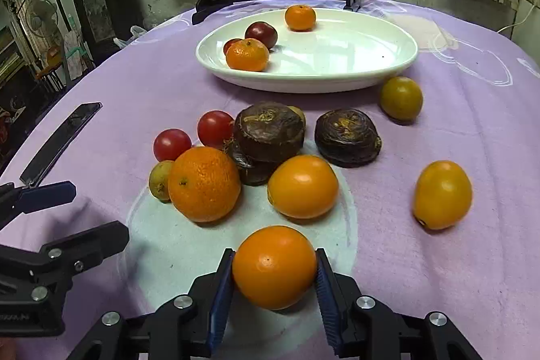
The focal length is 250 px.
Query: Let me know whether the orange at pixel (275, 263) exceeds 16mm in width. (yes/no)
Result: yes
Query: Based on this photo, what's the distance between the orange at pixel (275, 263) and the red tomato at pixel (172, 142)?
Result: 118mm
Query: How far from the camera would you say the red tomato at pixel (172, 142) is?
Result: 165mm
